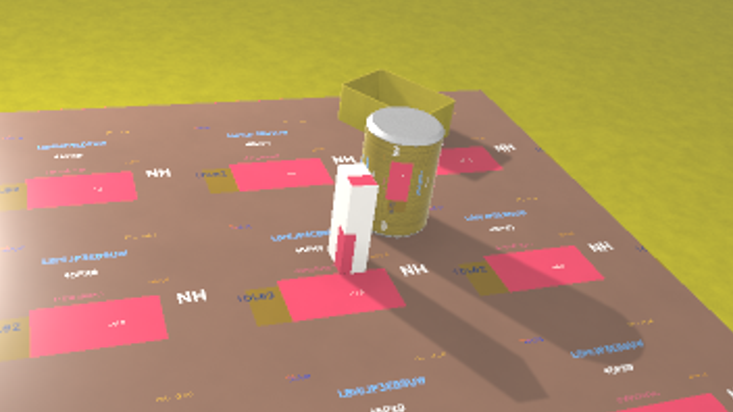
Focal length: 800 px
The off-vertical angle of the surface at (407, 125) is 90 deg.
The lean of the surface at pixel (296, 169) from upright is 90 deg.
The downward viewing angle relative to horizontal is 32 deg.
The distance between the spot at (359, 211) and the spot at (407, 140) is 0.085 m.
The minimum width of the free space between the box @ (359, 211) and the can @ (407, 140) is 0.032 m.
